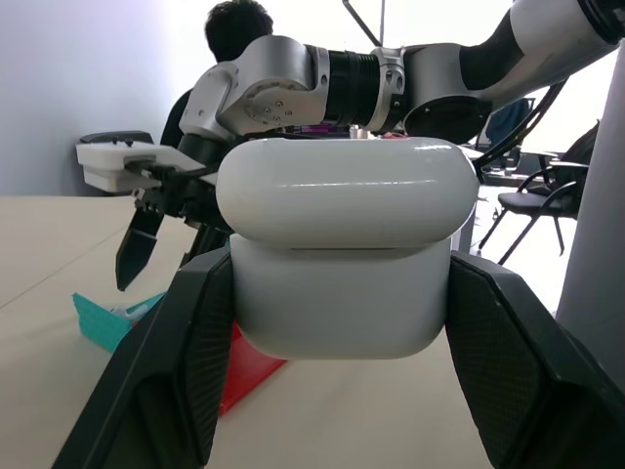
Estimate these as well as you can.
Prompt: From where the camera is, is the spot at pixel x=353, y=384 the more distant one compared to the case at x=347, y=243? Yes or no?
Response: Yes

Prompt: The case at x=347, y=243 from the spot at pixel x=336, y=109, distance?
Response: roughly 24.7 centimetres

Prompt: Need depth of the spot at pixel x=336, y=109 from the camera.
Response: Its depth is about 30.5 centimetres.

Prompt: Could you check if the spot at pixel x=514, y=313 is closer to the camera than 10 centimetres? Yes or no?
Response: Yes

